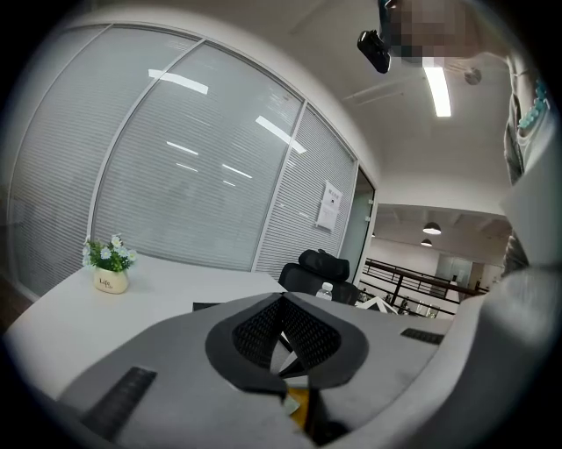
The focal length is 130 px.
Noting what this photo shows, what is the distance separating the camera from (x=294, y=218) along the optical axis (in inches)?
45.14

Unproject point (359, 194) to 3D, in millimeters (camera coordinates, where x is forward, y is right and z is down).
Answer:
(2343, 1506, -614)

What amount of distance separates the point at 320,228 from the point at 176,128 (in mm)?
1444

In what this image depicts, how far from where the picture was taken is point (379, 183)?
2.230 meters

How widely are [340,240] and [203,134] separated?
68.48 inches

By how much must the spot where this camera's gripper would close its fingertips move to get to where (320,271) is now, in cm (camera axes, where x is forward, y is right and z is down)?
(75.4, 25.6, 26.4)

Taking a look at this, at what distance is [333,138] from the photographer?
4.418 feet

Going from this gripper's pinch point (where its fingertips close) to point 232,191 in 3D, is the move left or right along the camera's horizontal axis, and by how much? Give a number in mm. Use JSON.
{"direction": "left", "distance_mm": 338}

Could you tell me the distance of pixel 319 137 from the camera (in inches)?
47.69

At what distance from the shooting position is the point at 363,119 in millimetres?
1687

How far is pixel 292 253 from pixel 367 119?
2607 mm

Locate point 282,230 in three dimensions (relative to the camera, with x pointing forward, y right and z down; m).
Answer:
(1.086, -0.002, 0.039)

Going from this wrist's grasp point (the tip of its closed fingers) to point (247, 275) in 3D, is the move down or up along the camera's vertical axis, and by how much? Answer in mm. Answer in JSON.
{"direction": "down", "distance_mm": 286}

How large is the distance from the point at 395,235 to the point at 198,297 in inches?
203.74

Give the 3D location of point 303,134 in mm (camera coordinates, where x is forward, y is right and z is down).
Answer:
(1093, 195, -856)

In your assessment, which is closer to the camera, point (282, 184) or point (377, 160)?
point (282, 184)

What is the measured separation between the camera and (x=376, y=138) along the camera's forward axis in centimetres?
201.3

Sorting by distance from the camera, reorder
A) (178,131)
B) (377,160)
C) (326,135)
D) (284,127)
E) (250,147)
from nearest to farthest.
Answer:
(178,131) → (250,147) → (284,127) → (326,135) → (377,160)

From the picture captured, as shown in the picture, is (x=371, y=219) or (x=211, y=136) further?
(x=371, y=219)

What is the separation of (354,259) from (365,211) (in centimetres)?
91.9

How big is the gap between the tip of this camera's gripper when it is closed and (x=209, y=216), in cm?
80.9

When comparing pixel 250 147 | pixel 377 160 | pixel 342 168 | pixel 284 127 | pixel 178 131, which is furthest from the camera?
pixel 377 160

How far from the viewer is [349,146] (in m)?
1.477

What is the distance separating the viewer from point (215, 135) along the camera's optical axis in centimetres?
69.8

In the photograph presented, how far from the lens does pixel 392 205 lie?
205.1cm

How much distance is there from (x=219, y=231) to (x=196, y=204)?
0.222m

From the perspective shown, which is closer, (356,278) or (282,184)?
(282,184)
